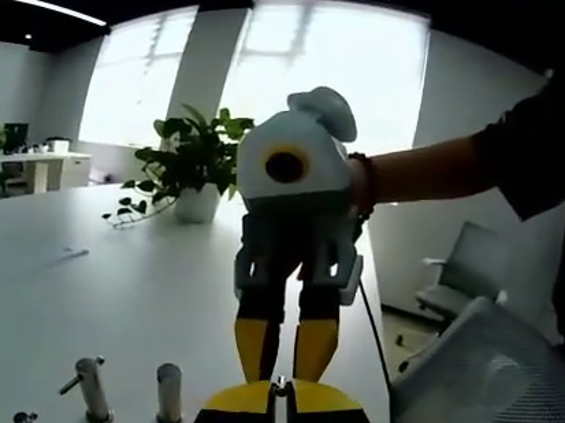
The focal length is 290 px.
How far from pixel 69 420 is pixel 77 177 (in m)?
3.41

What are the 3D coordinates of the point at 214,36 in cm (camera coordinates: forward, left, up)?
(260.8, 69.2, 188.6)

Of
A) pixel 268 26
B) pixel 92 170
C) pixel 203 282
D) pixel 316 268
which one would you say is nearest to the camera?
pixel 316 268

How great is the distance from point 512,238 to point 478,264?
2.103 feet

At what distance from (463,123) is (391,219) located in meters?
1.03

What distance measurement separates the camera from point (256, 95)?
253.5cm

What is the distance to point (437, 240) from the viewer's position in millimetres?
2105

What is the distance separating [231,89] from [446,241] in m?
2.35

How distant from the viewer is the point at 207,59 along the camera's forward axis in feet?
8.68

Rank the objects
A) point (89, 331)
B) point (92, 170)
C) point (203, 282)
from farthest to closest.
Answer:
point (92, 170)
point (203, 282)
point (89, 331)

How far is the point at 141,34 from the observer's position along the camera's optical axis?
3.03 m

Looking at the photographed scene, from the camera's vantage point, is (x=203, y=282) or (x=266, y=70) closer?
(x=203, y=282)

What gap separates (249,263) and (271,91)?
256.5 cm

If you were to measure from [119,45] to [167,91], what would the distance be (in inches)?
56.84

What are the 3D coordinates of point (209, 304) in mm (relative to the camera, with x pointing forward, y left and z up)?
(415, 111, -140)

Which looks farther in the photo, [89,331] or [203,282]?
[203,282]

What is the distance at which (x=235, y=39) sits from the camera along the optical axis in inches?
99.85

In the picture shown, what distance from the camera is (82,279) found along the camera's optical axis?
1.226ft

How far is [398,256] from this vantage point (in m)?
2.22

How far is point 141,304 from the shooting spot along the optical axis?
362mm

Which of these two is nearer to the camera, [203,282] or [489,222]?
[203,282]

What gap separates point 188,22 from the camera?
2802mm

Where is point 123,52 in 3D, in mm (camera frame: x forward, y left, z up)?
(3131, 2125, 2291)
